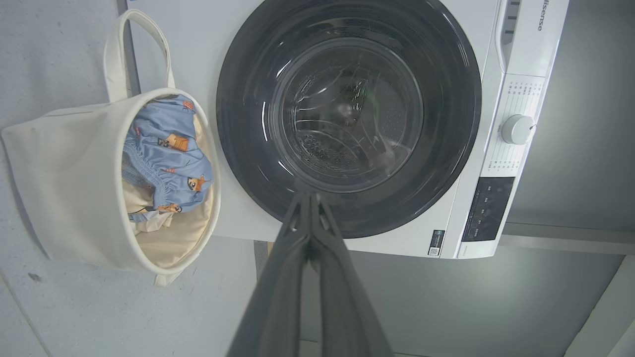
[request] Measured from the camera, is the spot at column 422, row 17 farther than the spot at column 428, row 152? Write 1 for yes and 0 for no.
[reply] 0
[request] The spot at column 185, row 82 is how far from the spot at column 422, row 17?
[reply] 46.4 centimetres.
[request] Which of the spot at column 65, row 89 and the spot at column 132, row 41 is at the greater distance from the camera?
[reply] The spot at column 132, row 41.
[request] how far away is the spot at column 248, row 30 from the camera in this shot
[reply] 42.6 centimetres.
[request] How far away does the spot at column 185, row 82 sit from the point where this was shot?
[reply] 49.6 centimetres.
[request] the depth at the spot at column 61, row 33?
[reply] 39.5 centimetres.
[request] Distance of the spot at column 132, row 41 relative to the spot at column 428, row 152?
[reply] 63.9 centimetres.
[request] In the actual world, the spot at column 61, row 33 is how far from the spot at column 248, row 30?
[reply] 33.1 centimetres.
